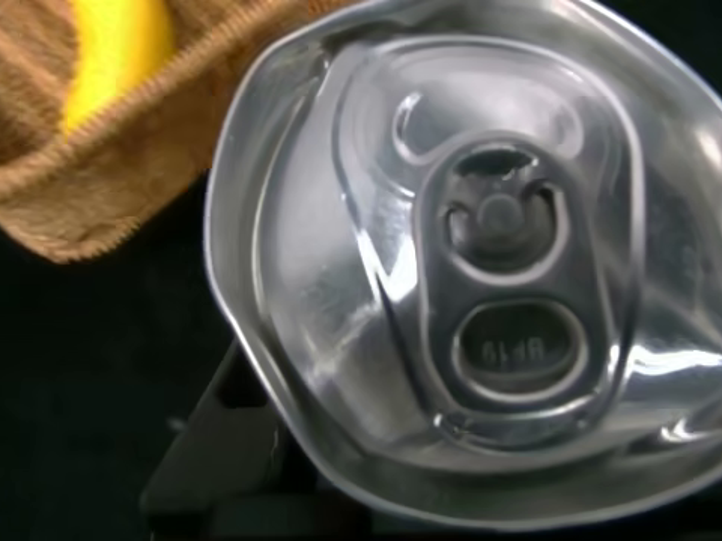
Along the viewing direction, how far away is point x=56, y=489 in mm?
Answer:
I'd estimate 189 mm.
Depth order question: does point x=199, y=29 come after point x=217, y=120 going away from the camera? Reply YES or NO.
Answer:
YES
camera to point x=713, y=493 longer than camera to point x=53, y=471? Reply YES or NO.
Answer:
NO
How far does the camera sit from point x=21, y=448 in mm?
Answer:
Depth: 192 mm.
